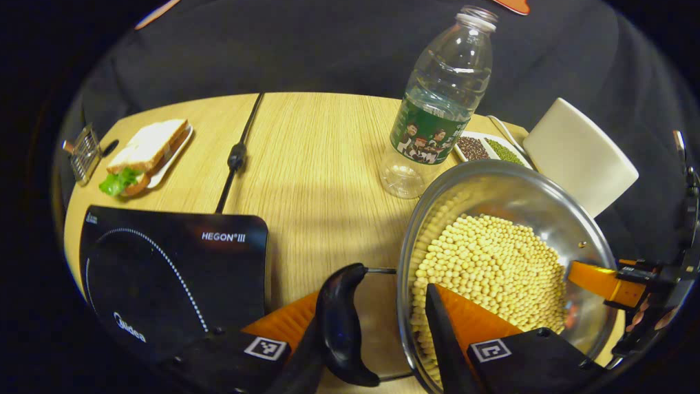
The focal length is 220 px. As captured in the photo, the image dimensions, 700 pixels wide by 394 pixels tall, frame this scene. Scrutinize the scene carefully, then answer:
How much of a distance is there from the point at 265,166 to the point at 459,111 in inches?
8.29

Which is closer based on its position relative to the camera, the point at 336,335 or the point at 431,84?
the point at 336,335

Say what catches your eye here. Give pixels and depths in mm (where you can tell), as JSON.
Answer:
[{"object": "pot", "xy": [505, 269]}, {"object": "tabletop", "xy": [312, 152], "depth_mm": 264}]

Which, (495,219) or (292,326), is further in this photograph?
(495,219)

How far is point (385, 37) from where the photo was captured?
285 mm

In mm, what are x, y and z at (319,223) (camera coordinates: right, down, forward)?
(-30, 28, 206)

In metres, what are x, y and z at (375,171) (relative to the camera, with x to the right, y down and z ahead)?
(0.030, -0.034, 0.256)

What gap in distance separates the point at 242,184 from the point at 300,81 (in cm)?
26.8

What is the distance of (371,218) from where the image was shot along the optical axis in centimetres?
21.5

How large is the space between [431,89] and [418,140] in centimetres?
5.0

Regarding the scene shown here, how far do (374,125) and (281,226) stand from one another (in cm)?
21.8

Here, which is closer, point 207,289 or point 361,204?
point 207,289

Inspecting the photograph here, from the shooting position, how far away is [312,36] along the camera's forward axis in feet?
0.896

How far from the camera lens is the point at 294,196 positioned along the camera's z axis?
0.221 m

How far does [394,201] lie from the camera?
0.232 meters

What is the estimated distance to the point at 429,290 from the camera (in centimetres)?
11.4

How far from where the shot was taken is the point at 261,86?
36.2 centimetres

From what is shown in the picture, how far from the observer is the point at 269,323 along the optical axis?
0.081m
